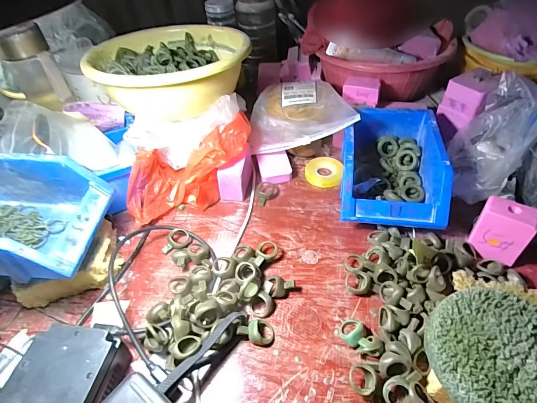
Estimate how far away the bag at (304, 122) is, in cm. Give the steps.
Endpoints: (249, 143), (358, 113)
Actual size ~ 18.1 cm
Size in pixels = sqrt((358 - 249)**2 + (143 - 113)**2) = 113 px
Focal length ~ 340 px
Depth = focal length * actual size / size in pixels = 340 * 18.1 / 113 = 54.5 cm
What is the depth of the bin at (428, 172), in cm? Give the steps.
Endpoints: (398, 108), (398, 226)
Actual size ~ 15.6 cm
Size in pixels = 226 - 108 = 118 px
Depth = focal length * actual size / size in pixels = 340 * 15.6 / 118 = 44.9 cm
